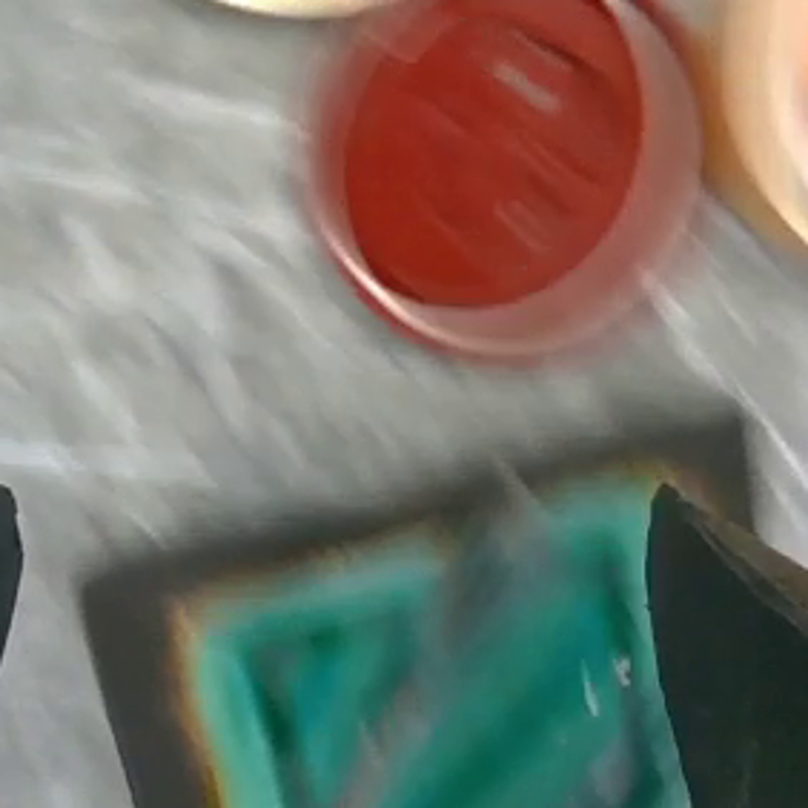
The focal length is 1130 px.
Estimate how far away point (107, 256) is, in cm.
31.2
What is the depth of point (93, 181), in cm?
30.6
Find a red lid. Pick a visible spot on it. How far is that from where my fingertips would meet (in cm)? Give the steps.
Where the fingertips would meet: at (324, 518), depth ≈ 14.9 cm
Red lid: at (505, 184), depth ≈ 32.7 cm
Ahead = object depth − fingertip depth = 32.7 − 14.9 = 17.8 cm
Right of the fingertips ≈ 4.6 cm
Down from the fingertips ≈ -7.4 cm
Distance = √(ahead² + right² + down²) = √(17.8² + 4.6² + (-7.4)²) = 19.8 cm
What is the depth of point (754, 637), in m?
0.10
